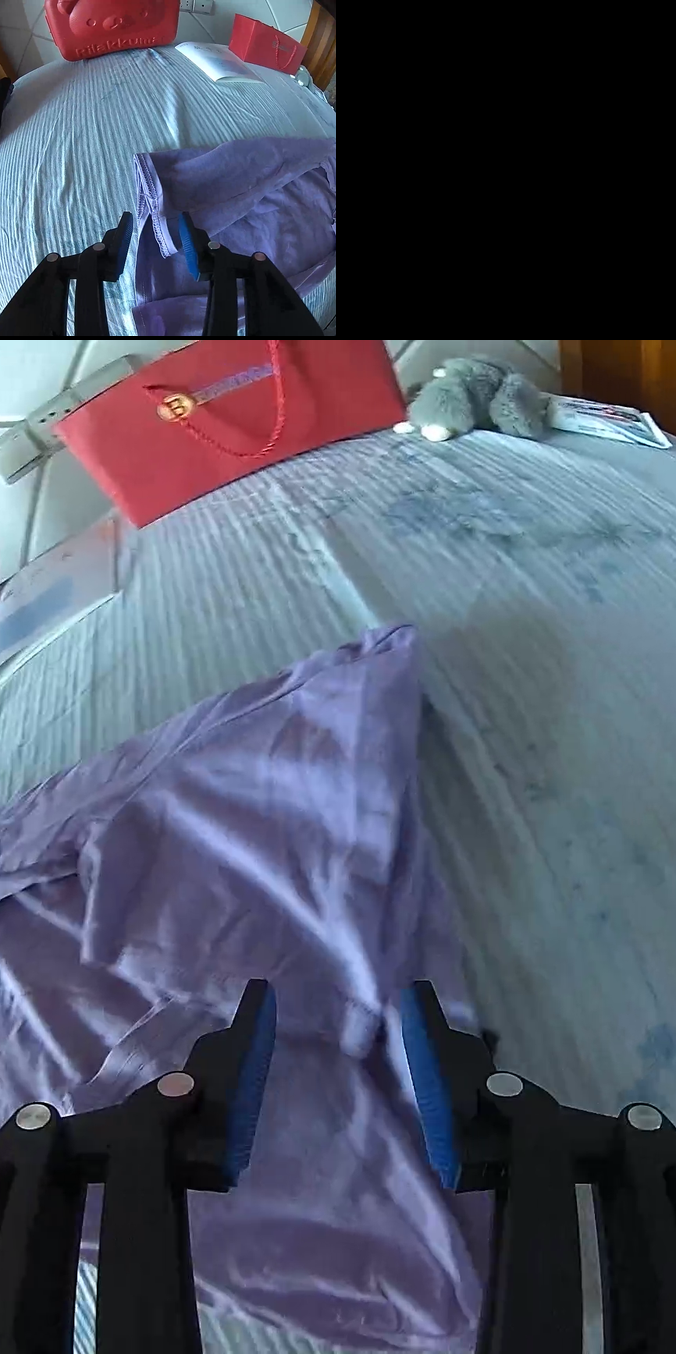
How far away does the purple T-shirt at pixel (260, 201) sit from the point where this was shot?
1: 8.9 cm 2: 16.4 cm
2
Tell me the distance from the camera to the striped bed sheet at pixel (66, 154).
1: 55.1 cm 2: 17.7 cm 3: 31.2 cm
2
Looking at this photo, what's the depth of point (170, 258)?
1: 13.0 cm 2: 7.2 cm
1
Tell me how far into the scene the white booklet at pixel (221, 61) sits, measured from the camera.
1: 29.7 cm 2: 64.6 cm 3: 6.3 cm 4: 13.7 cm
1
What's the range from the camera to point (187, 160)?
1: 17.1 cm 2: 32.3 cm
1
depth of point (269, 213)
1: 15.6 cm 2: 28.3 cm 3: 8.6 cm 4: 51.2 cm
1
